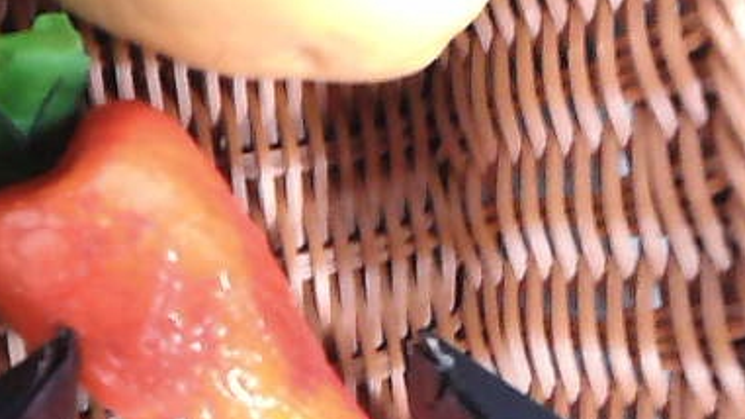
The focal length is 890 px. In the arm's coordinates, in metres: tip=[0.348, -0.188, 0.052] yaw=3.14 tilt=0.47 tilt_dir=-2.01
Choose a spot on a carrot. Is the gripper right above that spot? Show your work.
Carrot: pixel (214, 361)
Going straight down, the gripper lands at: (207, 339)
Offset right in the image ≈ -0.006 m
Offset up in the image ≈ 0.001 m
Image right, in the arm's axes = (cos(yaw), sin(yaw)) = (cos(3.14), sin(3.14)) = (-1.000, 0.002)
Image up, in the arm's axes = (-sin(yaw), cos(yaw)) = (-0.002, -1.000)
Move = offset right × image right + offset up × image up = -0.006 × (-1.000, 0.002) + 0.001 × (-0.002, -1.000) = (0.006, -0.001) m
New position = tip + move = (0.348, -0.188) + (0.006, -0.001) = (0.354, -0.189) m
Length of the move = √(0.006² + (-0.001)²) = 0.006 m
Lined up (within 0.02 m)? 0.006 < 0.02, so yes
